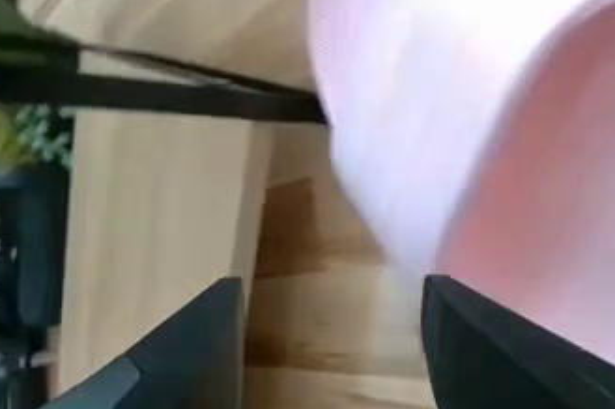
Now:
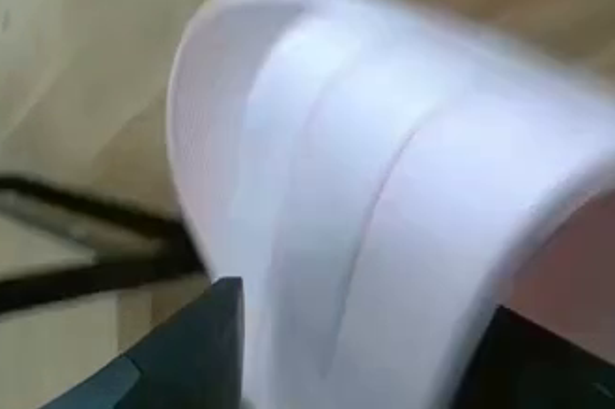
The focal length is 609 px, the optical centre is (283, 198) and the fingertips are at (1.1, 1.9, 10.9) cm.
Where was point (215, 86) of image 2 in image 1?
out of view
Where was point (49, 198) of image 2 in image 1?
[184, 67]
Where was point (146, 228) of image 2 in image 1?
[270, 89]
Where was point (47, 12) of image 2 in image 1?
out of view
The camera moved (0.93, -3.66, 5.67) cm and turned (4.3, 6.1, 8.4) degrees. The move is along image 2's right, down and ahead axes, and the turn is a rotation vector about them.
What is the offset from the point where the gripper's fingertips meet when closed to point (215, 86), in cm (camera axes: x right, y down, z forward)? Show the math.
In image 1: out of view, so can't triangulate
Depth by eye ≈ 15.9 cm
Right of the camera = (x - centre x) * depth / focal length = (215 - 283) * 15.9 / 609 = -1.8 cm
Down from the camera = (y - centre y) * depth / focal length = (86 - 198) * 15.9 / 609 = -2.9 cm
From the fingertips = (right, down, depth) - fingertips = (-1.8, -2.9, 15.9) - (1.1, 1.9, 10.9) = (-2.9, -4.8, 5.0) cm
Between the fingers? no
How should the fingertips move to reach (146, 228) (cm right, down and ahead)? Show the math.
In image 1: (270, 89)
Lens distortion: small
With the camera's turn undone = (270, 89) rotated by (-4.3, -6.1, -8.4) degrees = (193, 143)
Disparity in y = 143 - 228 = -85 px
Pixels from centre = 143 - 198 = -55 px
Depth = (focal length * move down - pixels from centre * move ahead) / disparity = (609 * (-3.66) - (-55) * 5.67) / (-85) = (-2228.94 - (-311.85)) / (-85) = -1917.09 / (-85) = 22.6 cm
Right of the camera = (x - centre x) * depth / focal length = (146 - 283) * 22.6 / 609 = -5.1 cm
Down from the camera = (y - centre y) * depth / focal length = (228 - 198) * 22.6 / 609 = 1.1 cm
From the fingertips = (right, down, depth) - fingertips = (-5.1, 1.1, 22.6) - (1.1, 1.9, 10.9) = (-6.2, -0.8, 11.7) cm
Between the fingers? no
